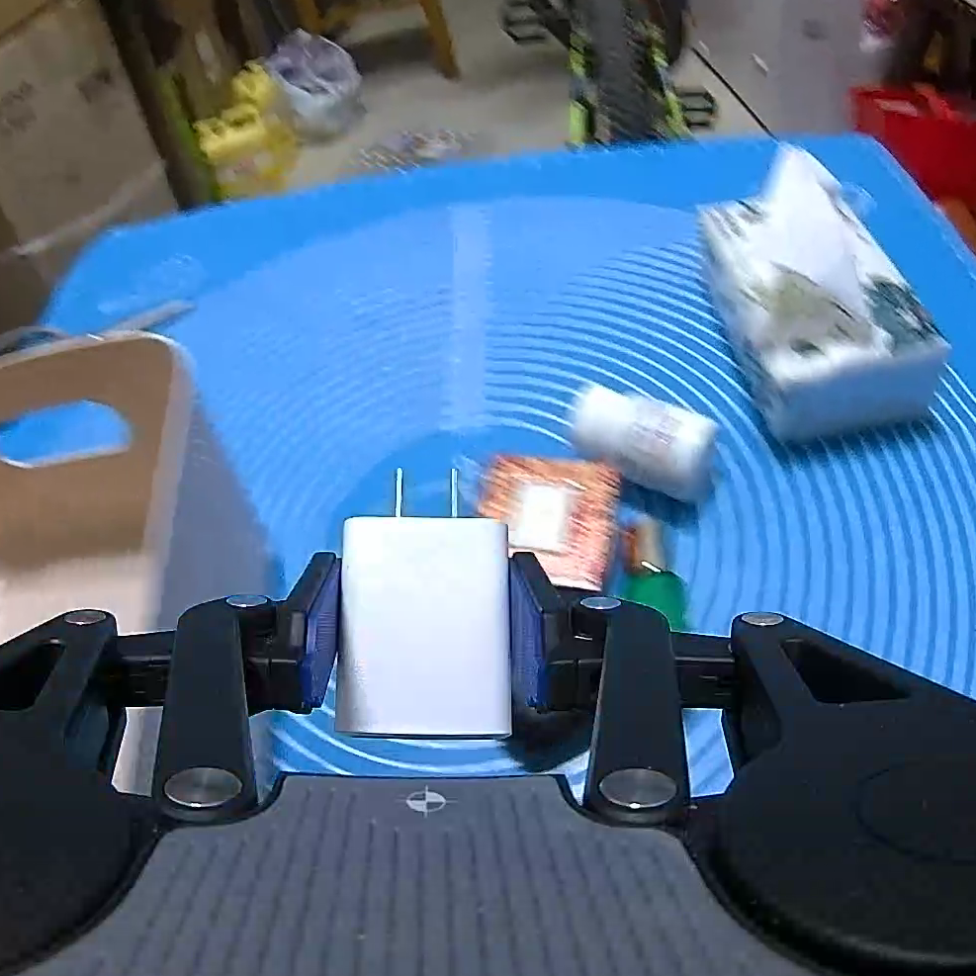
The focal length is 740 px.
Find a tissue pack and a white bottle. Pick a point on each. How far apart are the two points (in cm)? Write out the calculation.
Tissue pack: pixel (828, 367), depth ≈ 28.3 cm
White bottle: pixel (664, 448), depth ≈ 28.8 cm
Offset across the image ≈ 8.3 cm
Depth offset = 28.8 − 28.3 = 0.5 cm
Straight-line distance = √(offset across the image² + depth offset²) = √(8.3² + 0.5²) = 8.3 cm
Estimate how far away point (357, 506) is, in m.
0.344
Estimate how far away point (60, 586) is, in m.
0.341
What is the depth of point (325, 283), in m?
0.477
